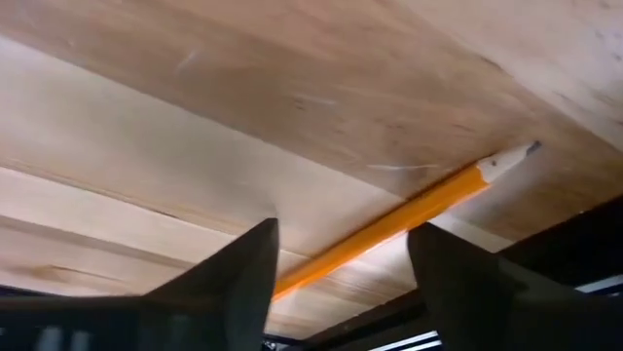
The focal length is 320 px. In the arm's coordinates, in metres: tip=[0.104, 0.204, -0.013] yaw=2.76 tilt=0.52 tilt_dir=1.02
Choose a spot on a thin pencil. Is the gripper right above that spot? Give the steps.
Thin pencil: at (409, 219)
Going straight down, the gripper lands at: (348, 218)
Gap right in the picture ≈ 0.020 m
Gap up in the picture ≈ 0.007 m
Picture right, in the arm's axes = (cos(yaw), sin(yaw)) = (cos(2.76), sin(2.76)) = (-0.928, 0.372)
Picture up, in the arm's axes = (-sin(yaw), cos(yaw)) = (-0.372, -0.928)
Move = gap right × picture right + gap up × picture up = 0.020 × (-0.928, 0.372) + 0.007 × (-0.372, -0.928) = (-0.021, 0.001) m
New position = tip + move = (0.104, 0.204) + (-0.021, 0.001) = (0.083, 0.205) m
Distance to move = √((-0.021)² + 0.001²) = 0.021 m
Lined up (within 0.02 m)? 0.021 ≥ 0.02, so no
